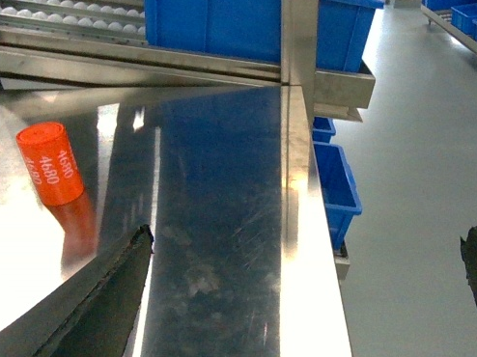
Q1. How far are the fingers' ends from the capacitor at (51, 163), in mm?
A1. 385 millimeters.

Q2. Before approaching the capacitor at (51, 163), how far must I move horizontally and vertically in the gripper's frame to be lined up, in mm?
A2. 243 millimeters to the left and 144 millimeters down.

